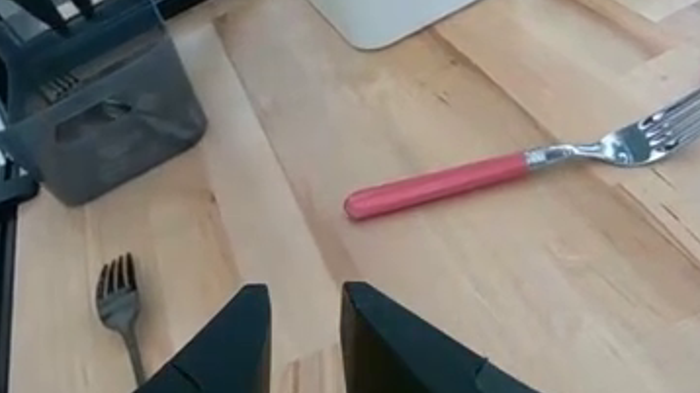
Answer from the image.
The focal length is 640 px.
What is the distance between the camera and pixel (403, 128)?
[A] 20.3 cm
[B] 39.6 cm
[B]
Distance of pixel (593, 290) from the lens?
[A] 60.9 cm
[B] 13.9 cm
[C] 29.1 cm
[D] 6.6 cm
[C]
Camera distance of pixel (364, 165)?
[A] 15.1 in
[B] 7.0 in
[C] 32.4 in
[A]
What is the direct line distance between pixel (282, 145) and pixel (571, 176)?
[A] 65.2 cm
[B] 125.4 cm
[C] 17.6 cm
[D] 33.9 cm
[C]
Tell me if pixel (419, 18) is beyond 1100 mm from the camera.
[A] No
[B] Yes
[A]
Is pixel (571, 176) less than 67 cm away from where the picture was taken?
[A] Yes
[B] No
[A]
